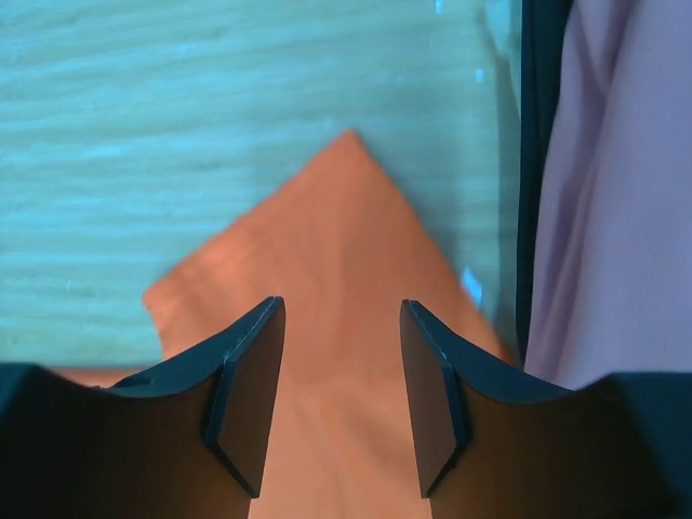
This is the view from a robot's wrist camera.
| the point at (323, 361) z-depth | 21.5 cm |
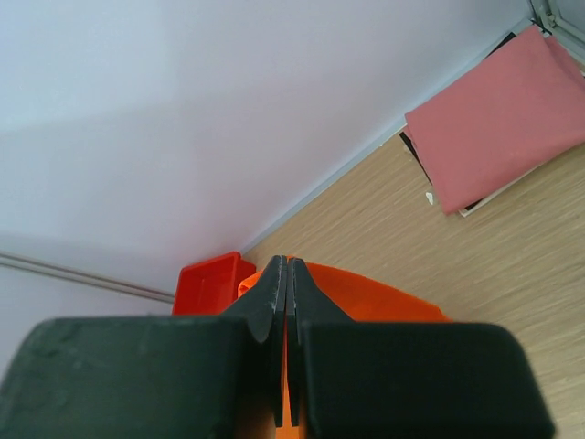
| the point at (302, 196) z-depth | 92.4 cm |
